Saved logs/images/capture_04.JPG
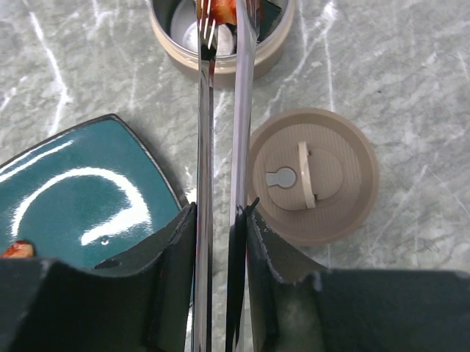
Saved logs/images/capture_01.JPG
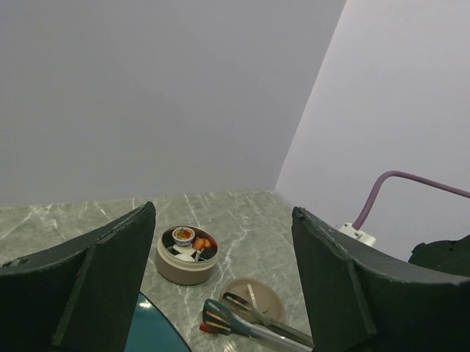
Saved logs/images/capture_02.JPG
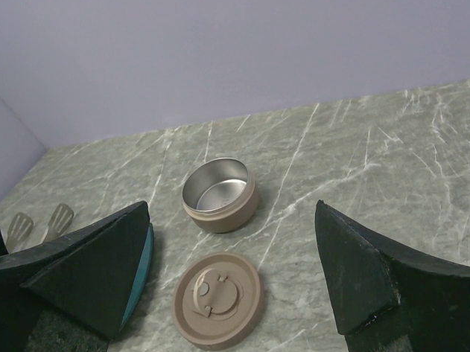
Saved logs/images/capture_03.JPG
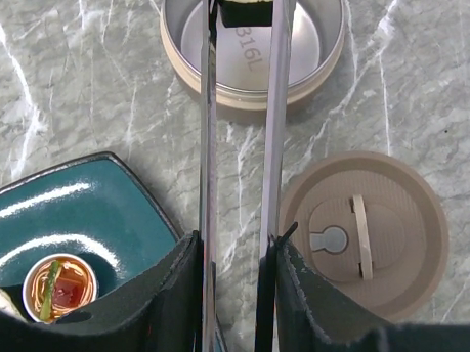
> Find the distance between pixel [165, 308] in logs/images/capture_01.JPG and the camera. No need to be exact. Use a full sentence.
The estimated depth of pixel [165, 308] in logs/images/capture_01.JPG from the camera is 46cm.
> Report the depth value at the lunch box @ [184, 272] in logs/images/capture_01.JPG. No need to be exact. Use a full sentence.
The distance between the lens and the lunch box @ [184, 272] in logs/images/capture_01.JPG is 49cm.
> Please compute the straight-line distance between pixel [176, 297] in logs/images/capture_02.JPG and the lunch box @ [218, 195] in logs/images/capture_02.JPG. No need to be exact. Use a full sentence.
Going straight from pixel [176, 297] in logs/images/capture_02.JPG to the lunch box @ [218, 195] in logs/images/capture_02.JPG covers 17cm.
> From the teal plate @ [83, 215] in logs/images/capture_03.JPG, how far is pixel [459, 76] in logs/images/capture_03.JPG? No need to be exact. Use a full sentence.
The vector from the teal plate @ [83, 215] in logs/images/capture_03.JPG to pixel [459, 76] in logs/images/capture_03.JPG has a length of 29cm.
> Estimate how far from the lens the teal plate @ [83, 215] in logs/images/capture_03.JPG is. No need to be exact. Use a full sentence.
The teal plate @ [83, 215] in logs/images/capture_03.JPG has a depth from the camera of 26cm.
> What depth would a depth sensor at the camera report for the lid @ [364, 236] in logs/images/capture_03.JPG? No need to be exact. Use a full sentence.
The camera is separated from the lid @ [364, 236] in logs/images/capture_03.JPG by 25cm.
